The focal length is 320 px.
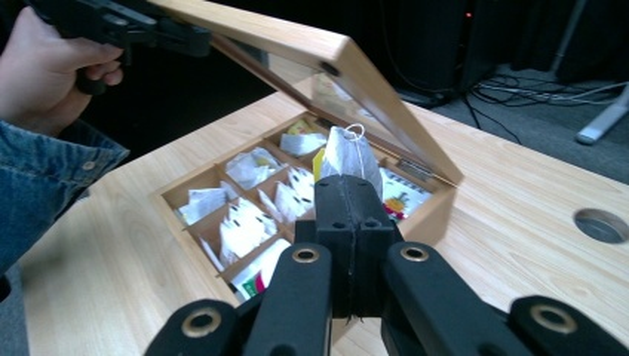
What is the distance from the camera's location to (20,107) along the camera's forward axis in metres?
0.275

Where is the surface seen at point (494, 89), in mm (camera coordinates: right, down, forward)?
(1039, -507, 1844)

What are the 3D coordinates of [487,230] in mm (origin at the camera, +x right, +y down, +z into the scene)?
(191, 58, 354)

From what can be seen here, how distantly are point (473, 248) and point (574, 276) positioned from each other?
0.089 metres

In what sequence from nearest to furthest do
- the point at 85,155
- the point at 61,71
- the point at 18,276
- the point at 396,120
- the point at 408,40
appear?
the point at 396,120, the point at 61,71, the point at 85,155, the point at 18,276, the point at 408,40

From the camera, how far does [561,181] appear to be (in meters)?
0.397

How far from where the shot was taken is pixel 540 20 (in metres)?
1.812

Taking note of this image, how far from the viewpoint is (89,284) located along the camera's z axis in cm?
36.0

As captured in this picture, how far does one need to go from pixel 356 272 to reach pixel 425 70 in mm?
1751

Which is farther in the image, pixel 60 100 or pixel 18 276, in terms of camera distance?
pixel 18 276

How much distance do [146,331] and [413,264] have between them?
13.10 inches

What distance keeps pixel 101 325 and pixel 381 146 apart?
0.344m

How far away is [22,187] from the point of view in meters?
0.290

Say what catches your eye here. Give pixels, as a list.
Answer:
- tea bag (344, 157)

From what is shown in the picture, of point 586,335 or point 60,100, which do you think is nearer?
point 586,335

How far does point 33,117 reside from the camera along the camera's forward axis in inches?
11.34

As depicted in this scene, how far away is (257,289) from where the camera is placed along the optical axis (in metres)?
0.263

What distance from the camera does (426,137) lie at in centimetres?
20.3
